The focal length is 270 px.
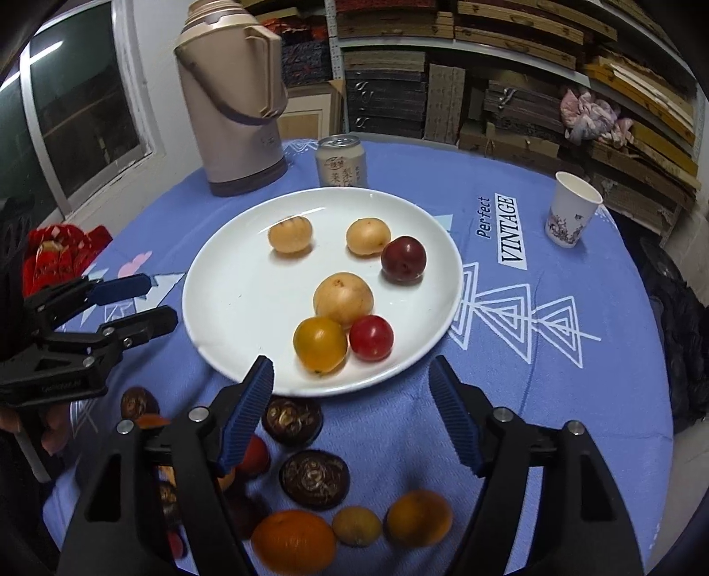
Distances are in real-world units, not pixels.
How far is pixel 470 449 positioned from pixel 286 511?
0.372 ft

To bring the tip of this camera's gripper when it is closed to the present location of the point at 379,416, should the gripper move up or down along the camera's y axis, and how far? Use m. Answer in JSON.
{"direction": "down", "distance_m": 0.051}

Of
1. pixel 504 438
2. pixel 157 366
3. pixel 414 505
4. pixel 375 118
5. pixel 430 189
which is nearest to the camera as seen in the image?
pixel 504 438

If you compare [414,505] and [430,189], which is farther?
[430,189]

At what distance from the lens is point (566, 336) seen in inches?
7.68

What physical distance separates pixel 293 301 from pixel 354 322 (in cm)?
7.2

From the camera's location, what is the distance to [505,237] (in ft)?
0.965

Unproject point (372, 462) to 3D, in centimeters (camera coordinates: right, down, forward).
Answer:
(1.4, 11.3, 15.4)

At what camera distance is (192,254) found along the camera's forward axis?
31.8 cm

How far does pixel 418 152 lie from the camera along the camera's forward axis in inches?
18.62

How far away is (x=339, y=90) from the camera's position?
1035 millimetres

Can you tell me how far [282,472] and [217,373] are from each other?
4.16 inches

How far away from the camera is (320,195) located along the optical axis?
321 millimetres

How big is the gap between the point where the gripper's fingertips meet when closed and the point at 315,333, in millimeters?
51

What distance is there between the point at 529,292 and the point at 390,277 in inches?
5.81

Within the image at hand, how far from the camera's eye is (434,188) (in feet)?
1.229

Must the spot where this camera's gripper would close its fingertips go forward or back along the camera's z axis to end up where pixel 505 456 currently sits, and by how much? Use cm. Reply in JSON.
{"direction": "back", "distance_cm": 7.5}

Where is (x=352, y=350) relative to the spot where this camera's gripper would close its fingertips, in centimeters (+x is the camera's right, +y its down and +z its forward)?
(0.0, 0.8, 7.4)

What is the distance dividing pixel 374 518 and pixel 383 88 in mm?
1409

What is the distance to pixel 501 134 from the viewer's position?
911mm

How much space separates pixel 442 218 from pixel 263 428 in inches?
11.95

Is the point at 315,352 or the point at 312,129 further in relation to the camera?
the point at 312,129

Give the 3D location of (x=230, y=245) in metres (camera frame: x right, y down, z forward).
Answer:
(-0.136, -0.051, 0.282)

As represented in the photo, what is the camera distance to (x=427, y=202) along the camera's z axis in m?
0.351

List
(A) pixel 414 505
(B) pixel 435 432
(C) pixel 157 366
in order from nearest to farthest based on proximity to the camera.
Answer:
1. (A) pixel 414 505
2. (B) pixel 435 432
3. (C) pixel 157 366

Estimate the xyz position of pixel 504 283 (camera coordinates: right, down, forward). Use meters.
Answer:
(0.157, -0.008, 0.246)

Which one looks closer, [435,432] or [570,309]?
[435,432]
